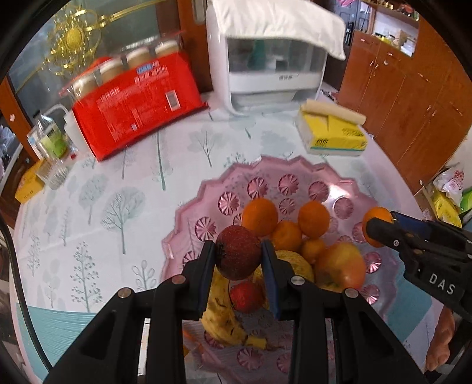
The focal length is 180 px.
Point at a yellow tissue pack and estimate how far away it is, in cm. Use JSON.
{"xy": [332, 134], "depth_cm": 28.3}
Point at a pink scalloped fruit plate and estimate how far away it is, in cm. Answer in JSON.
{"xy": [294, 168], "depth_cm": 23.0}
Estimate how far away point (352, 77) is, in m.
1.29
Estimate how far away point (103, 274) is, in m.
0.21
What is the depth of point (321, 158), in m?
0.32
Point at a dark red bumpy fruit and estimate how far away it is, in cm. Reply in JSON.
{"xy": [237, 256], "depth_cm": 10.4}
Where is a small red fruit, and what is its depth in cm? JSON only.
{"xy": [246, 296], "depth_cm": 15.5}
